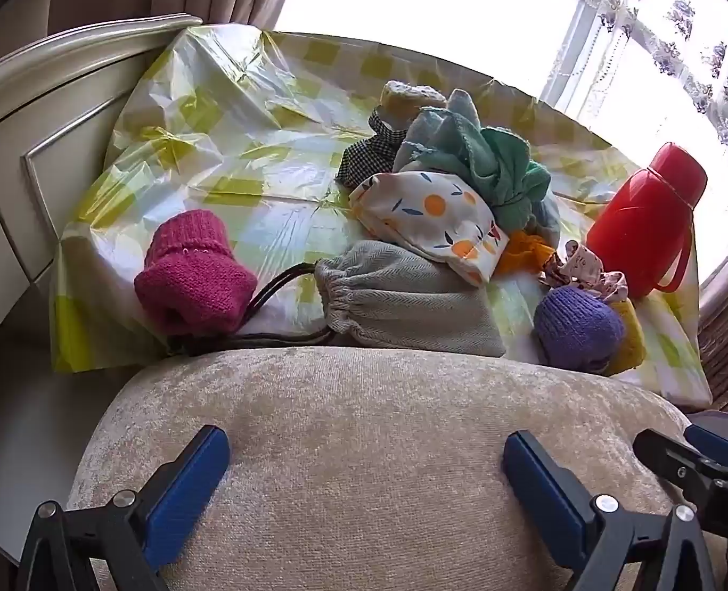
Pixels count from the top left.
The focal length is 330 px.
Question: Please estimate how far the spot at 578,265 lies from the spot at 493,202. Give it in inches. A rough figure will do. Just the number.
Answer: 4

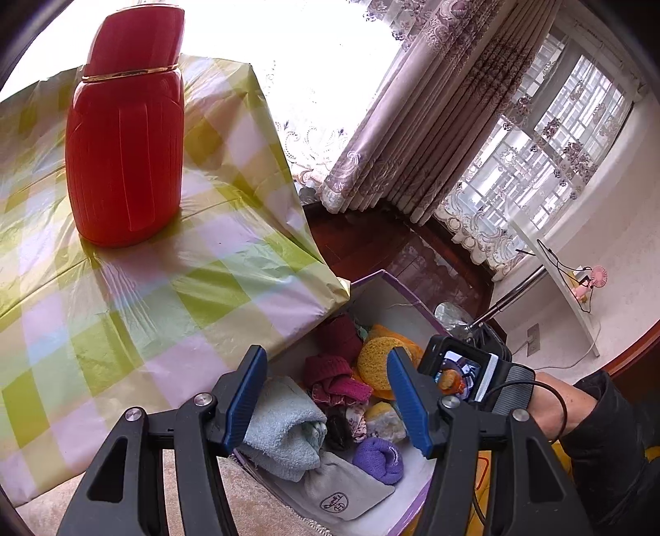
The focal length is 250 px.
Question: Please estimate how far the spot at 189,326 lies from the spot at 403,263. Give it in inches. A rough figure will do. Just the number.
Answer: 57

